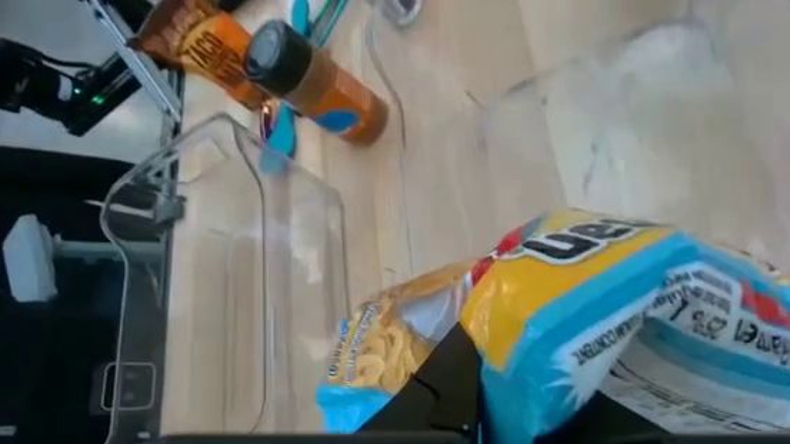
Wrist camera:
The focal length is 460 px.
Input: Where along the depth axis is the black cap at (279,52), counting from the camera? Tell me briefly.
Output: The camera is separated from the black cap at (279,52) by 29.0 centimeters.
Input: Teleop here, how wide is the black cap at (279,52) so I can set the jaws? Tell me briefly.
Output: Side to side, the width of the black cap at (279,52) is about 4.1 centimeters.
